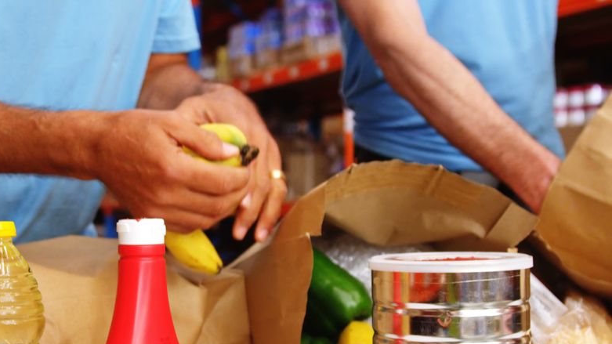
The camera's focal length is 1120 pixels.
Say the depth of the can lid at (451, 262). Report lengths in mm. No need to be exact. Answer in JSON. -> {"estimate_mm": 912}
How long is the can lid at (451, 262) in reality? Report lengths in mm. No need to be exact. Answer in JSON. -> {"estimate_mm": 134}
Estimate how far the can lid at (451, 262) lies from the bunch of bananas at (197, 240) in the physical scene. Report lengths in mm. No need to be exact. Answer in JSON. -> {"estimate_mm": 286}
